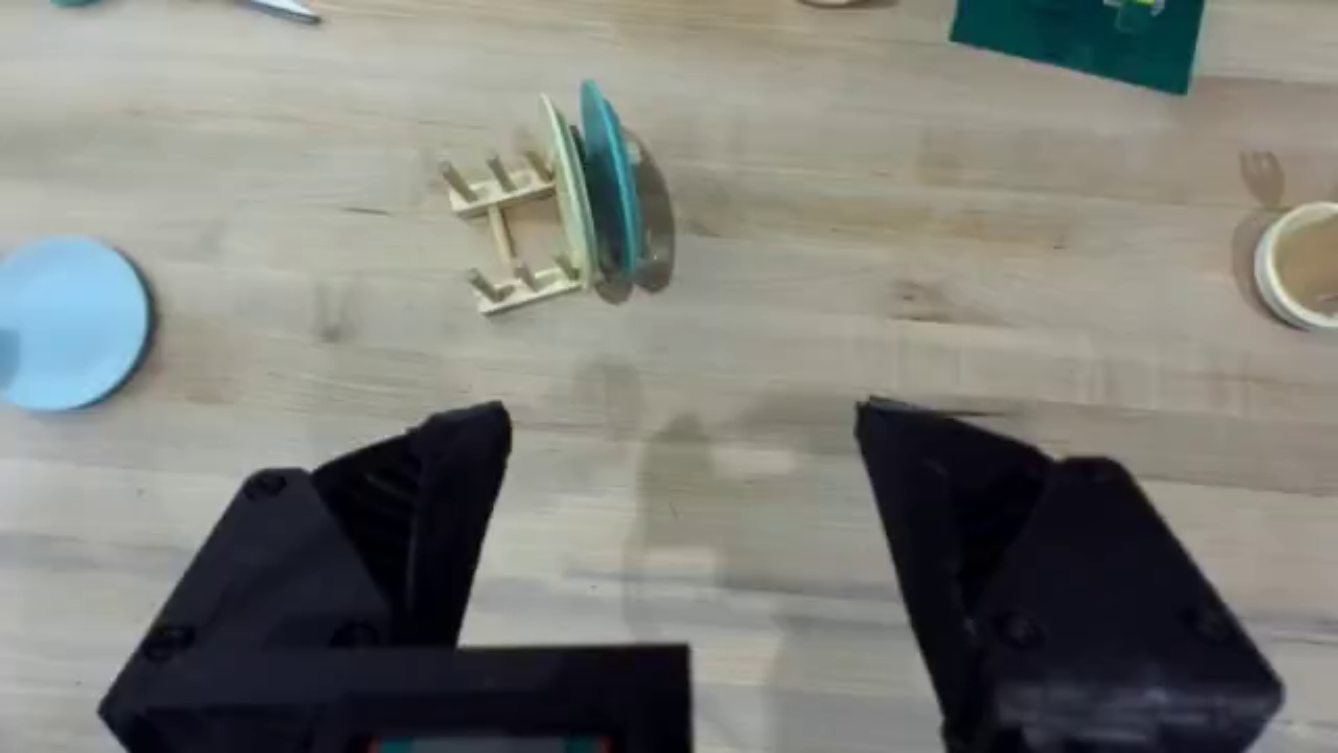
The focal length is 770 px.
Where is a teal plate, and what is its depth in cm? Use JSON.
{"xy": [609, 178], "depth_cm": 40.2}
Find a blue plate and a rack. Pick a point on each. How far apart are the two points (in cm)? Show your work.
Blue plate: pixel (67, 321), depth ≈ 49.8 cm
Rack: pixel (509, 231), depth ≈ 50.6 cm
Offset across the image ≈ 29.3 cm
Depth offset = 50.6 − 49.8 = 0.8 cm
Total distance = √(offset across the image² + depth offset²) = √(29.3² + 0.8²) = 29.3 cm
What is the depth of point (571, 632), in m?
0.48
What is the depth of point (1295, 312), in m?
0.48
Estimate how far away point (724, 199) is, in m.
0.51
